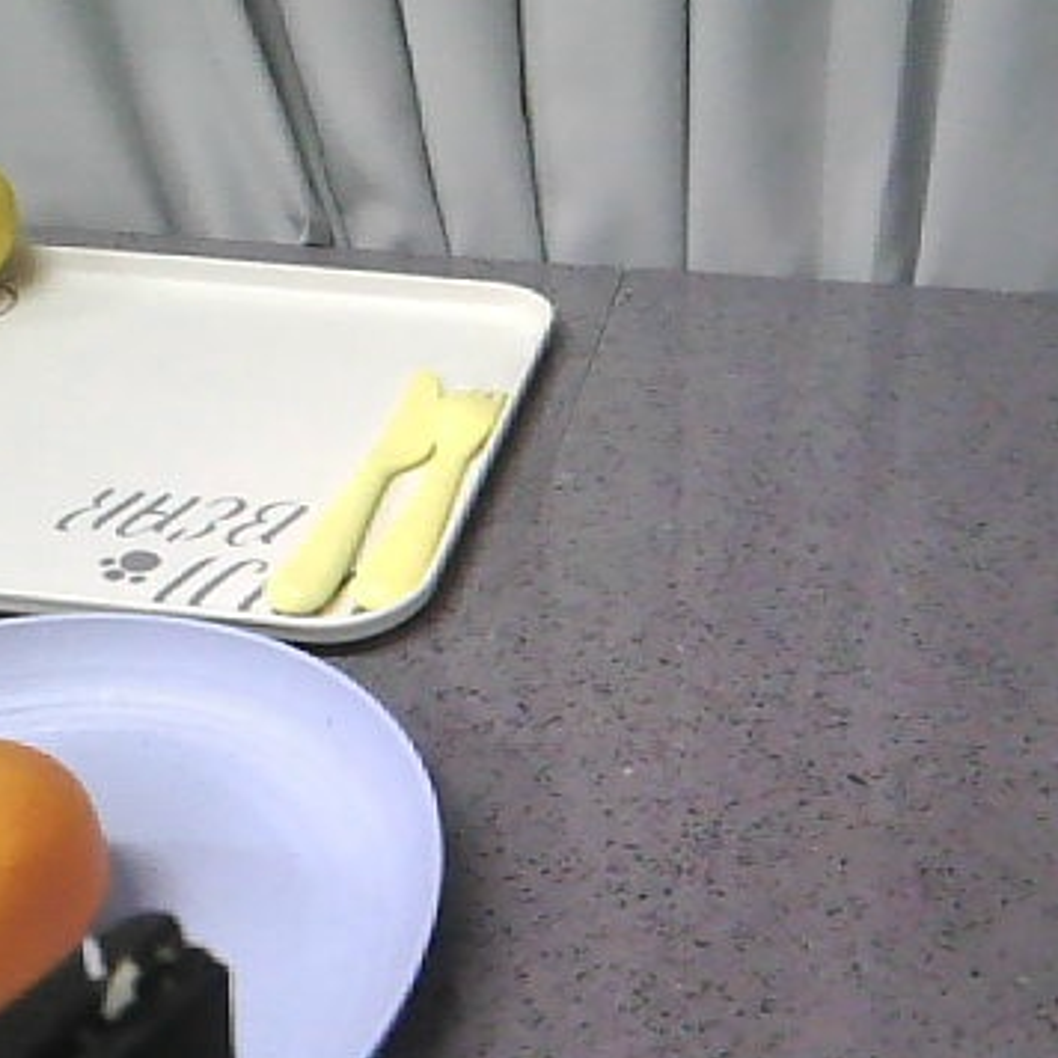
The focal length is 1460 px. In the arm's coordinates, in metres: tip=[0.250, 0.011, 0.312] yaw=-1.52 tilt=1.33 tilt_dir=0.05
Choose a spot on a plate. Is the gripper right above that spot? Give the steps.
Plate: pixel (268, 803)
Spot straight below the gripper: below the picture
Gap right in the picture ≈ -0.121 m
Gap up in the picture ≈ 0.229 m
Picture right, in the arm's axes = (cos(yaw), sin(yaw)) = (cos(-1.52), sin(-1.52)) = (0.051, -0.999)
Picture up, in the arm's axes = (-sin(yaw), cos(yaw)) = (0.999, 0.051)
Move = gap right × picture right + gap up × picture up = -0.121 × (0.051, -0.999) + 0.229 × (0.999, 0.051) = (0.223, 0.133) m
Goal = tip + move = (0.250, 0.011) + (0.223, 0.133) = (0.473, 0.144) m
Length of the move = √(0.223² + 0.133²) = 0.260 m
Lined up (within 0.02 m)? 0.260 ≥ 0.02, so no
